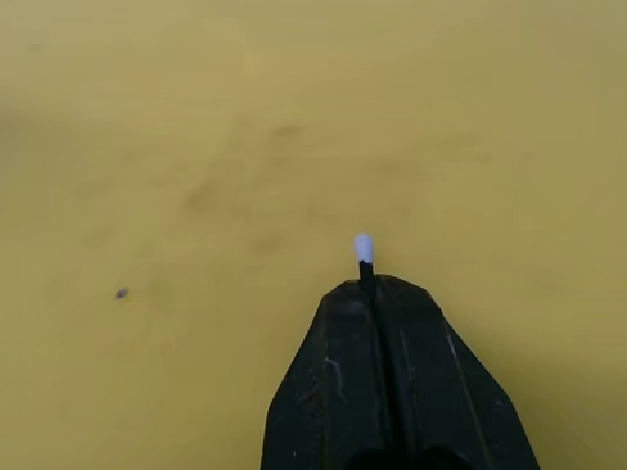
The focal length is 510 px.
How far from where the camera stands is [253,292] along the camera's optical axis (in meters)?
0.110

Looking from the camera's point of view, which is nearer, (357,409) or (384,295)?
(357,409)

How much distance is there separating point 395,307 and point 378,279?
0.018 meters

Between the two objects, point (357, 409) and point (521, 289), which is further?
point (521, 289)

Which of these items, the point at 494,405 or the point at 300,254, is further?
the point at 300,254

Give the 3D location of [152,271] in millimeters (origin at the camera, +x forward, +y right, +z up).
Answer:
(115, -36, -8)

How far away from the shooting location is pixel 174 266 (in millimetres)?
115

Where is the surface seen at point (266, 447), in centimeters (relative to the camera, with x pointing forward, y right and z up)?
(6.1, -0.6, -2.6)

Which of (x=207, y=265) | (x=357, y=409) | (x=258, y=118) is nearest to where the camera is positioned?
(x=357, y=409)

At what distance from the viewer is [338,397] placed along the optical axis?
0.064 meters

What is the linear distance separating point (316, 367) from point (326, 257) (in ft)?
0.153

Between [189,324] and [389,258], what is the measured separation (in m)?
0.046

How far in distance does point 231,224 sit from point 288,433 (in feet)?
0.223

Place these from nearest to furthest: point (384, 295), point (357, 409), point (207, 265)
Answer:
point (357, 409) → point (384, 295) → point (207, 265)

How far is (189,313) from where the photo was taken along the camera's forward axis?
0.108 m

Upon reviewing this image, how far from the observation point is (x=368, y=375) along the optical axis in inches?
2.63

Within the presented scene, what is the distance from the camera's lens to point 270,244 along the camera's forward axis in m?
0.118

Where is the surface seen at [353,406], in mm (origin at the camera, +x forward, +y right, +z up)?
(63, 5, -21)

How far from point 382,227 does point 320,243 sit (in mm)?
15

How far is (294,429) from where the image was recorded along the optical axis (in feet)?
0.205

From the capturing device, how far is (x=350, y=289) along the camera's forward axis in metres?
0.090

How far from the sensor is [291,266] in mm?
114

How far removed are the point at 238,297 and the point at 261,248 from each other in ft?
0.044
